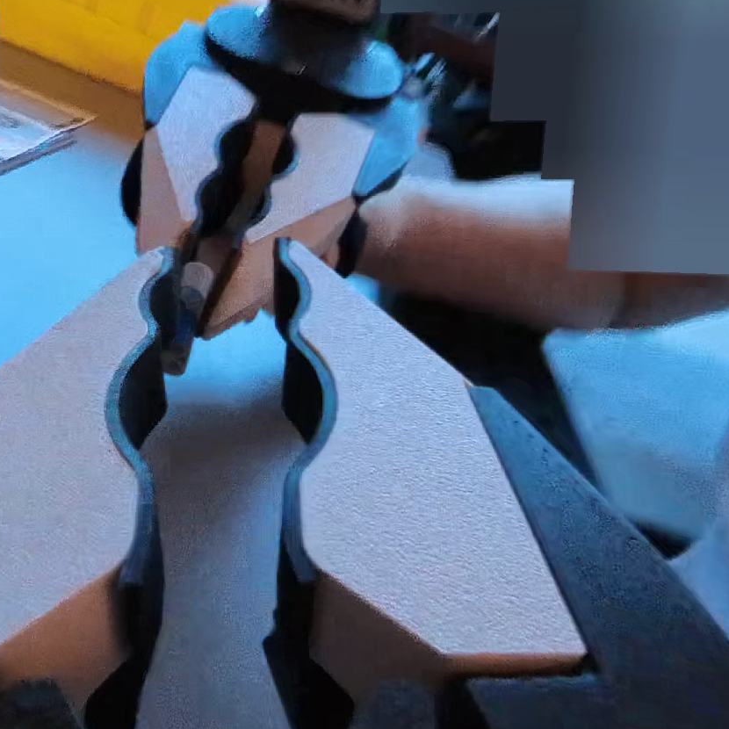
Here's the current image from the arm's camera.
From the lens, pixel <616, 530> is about 83 mm away.
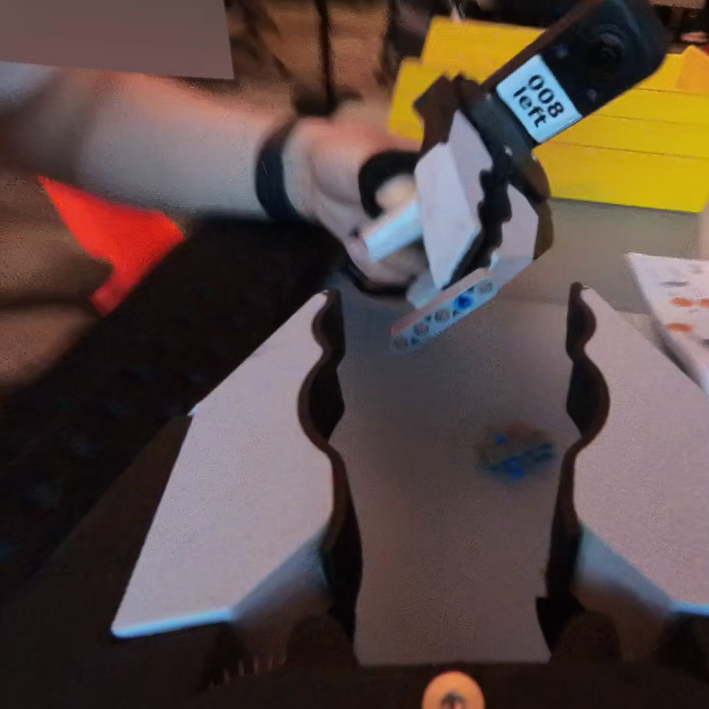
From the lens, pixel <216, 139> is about 342 mm away.
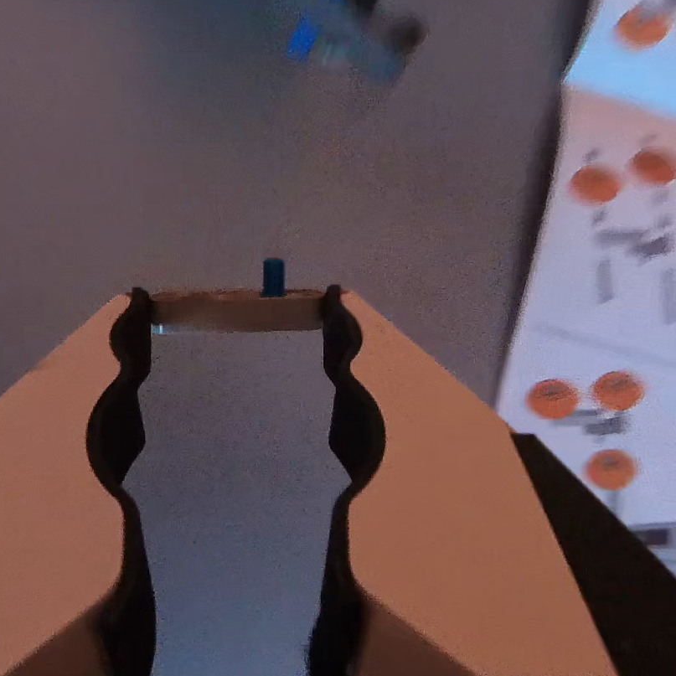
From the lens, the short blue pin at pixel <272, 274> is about 152 mm away.
